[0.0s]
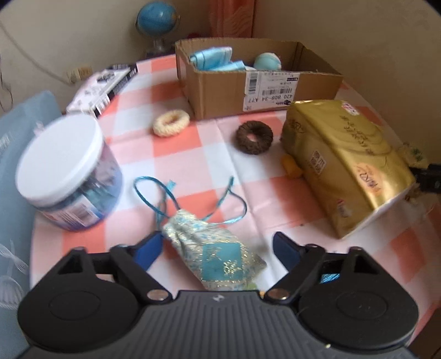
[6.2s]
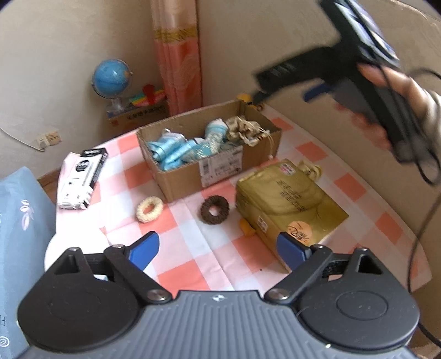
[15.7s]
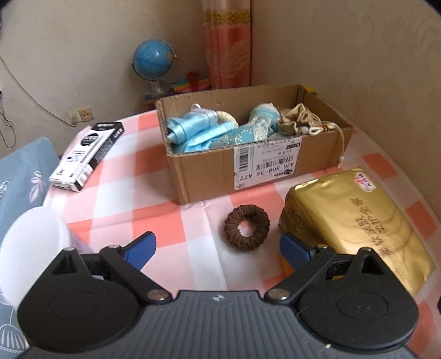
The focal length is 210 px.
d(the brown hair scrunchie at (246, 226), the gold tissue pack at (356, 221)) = 10.4 centimetres
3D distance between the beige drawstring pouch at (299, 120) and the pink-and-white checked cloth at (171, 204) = 16.8 centimetres
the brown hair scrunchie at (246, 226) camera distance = 19.7 centimetres
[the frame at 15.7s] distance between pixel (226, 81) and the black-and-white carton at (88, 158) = 63.8 centimetres
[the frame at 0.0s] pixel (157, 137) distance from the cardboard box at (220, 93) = 9.0 centimetres
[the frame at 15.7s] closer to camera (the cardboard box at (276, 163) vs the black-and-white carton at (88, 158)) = the cardboard box
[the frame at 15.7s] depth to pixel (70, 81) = 83.0 centimetres
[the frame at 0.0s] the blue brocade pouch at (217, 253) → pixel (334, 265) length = 6.9 centimetres
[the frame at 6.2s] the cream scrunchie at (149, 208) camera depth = 31.1 centimetres
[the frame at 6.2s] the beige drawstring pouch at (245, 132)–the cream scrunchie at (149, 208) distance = 19.1 centimetres
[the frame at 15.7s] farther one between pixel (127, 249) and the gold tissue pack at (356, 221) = the gold tissue pack at (356, 221)
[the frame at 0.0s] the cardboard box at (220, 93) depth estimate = 21.6 centimetres
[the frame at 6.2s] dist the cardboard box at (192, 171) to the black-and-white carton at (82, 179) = 22.9 centimetres
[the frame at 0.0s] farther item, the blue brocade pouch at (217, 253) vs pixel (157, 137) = pixel (157, 137)
